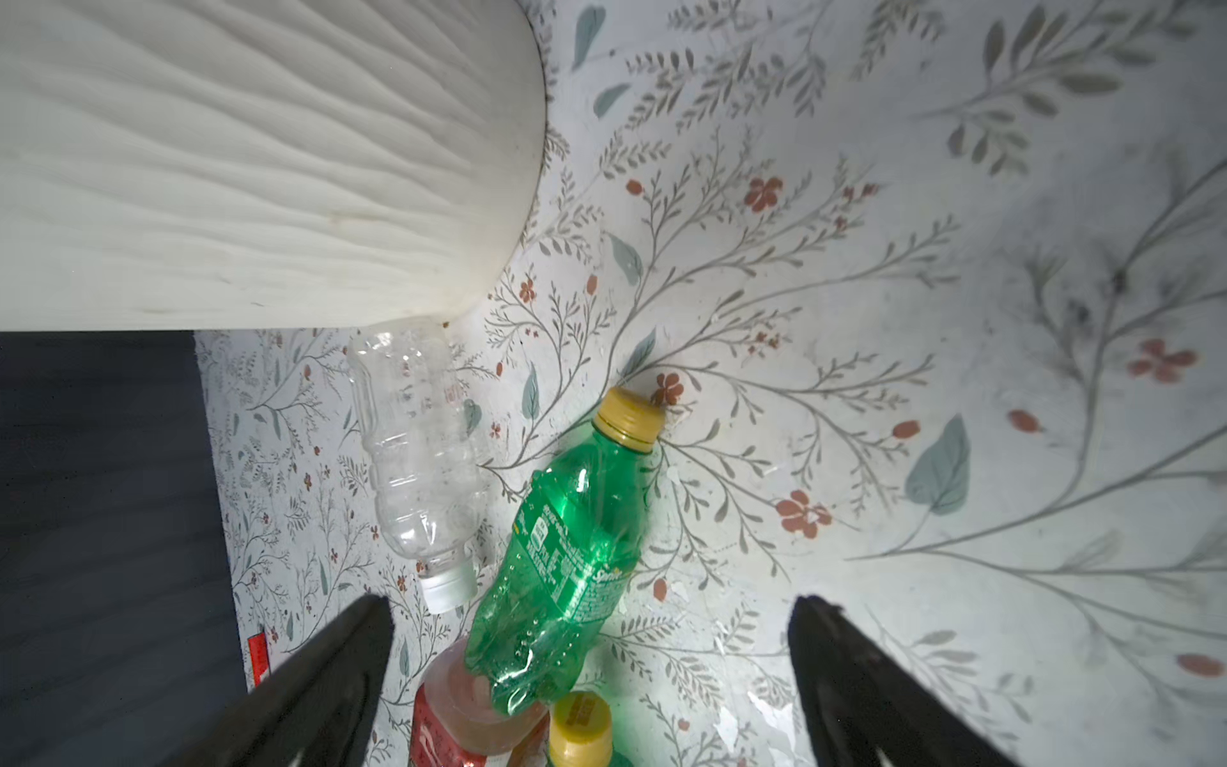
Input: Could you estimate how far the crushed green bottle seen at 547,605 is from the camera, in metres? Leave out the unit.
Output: 0.197
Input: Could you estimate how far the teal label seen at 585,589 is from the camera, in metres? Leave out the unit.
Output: 0.187
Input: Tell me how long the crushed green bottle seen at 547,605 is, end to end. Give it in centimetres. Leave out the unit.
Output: 15.8
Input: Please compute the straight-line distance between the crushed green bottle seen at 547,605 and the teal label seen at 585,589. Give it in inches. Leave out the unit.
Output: 0.9
